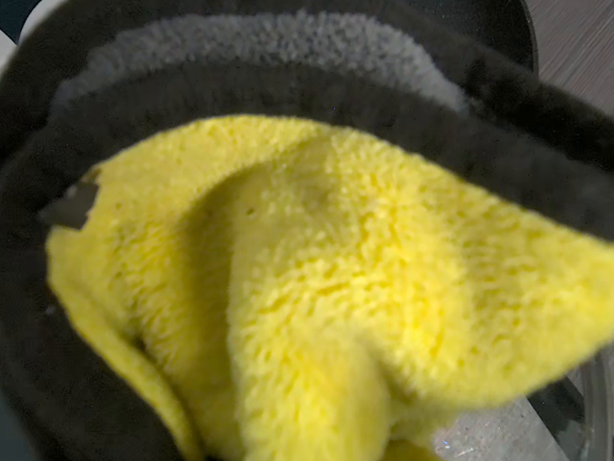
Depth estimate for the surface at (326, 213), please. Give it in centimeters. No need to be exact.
6 cm.
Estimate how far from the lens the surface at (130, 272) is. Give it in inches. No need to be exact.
3 in.
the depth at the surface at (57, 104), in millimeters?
61 mm.
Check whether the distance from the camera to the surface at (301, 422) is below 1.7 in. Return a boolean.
False
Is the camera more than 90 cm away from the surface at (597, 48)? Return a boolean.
False
